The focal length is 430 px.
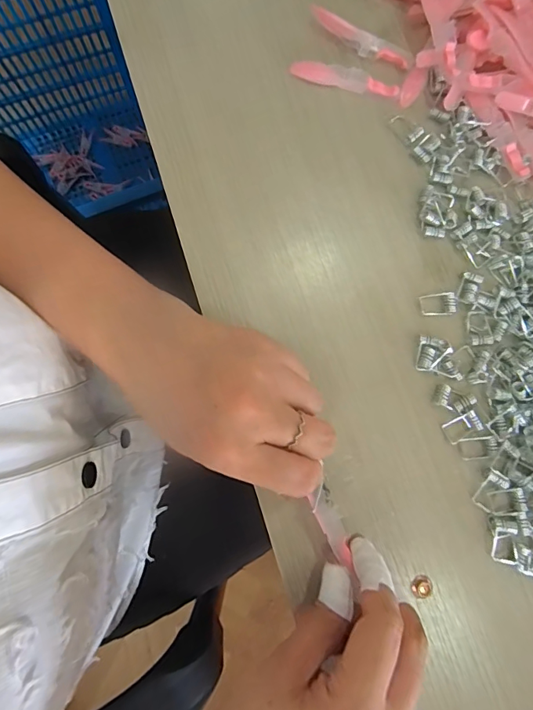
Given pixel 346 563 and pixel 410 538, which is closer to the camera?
pixel 346 563

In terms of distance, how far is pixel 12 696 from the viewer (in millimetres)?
200

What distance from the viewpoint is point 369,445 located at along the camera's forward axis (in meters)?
0.27

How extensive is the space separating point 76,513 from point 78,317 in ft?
0.35

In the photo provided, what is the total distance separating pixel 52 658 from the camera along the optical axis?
222 mm

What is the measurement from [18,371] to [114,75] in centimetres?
97.9

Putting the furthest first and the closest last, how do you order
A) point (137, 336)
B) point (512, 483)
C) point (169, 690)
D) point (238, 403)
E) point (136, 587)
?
point (136, 587), point (169, 690), point (512, 483), point (137, 336), point (238, 403)

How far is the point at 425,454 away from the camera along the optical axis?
0.900 feet

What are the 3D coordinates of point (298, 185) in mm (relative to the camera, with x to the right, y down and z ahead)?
(22, -117, 283)

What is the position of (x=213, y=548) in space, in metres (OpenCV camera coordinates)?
(-0.051, 0.183, 0.443)

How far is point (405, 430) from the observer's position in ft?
0.90

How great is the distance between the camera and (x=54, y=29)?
753 mm

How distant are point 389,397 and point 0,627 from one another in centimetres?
22.3

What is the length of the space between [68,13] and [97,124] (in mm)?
299

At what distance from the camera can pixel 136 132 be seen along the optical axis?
99.0cm

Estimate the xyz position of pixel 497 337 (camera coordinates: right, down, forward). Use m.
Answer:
(0.149, -0.013, 0.279)

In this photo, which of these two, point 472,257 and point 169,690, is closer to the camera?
point 472,257

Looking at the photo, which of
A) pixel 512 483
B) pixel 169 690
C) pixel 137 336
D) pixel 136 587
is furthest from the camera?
pixel 136 587

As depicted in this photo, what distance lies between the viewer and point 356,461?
27.0cm

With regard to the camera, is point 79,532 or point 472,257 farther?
point 472,257

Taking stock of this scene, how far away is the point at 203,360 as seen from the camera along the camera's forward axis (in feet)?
0.72

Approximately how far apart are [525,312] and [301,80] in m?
0.22

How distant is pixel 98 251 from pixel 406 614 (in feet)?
0.82
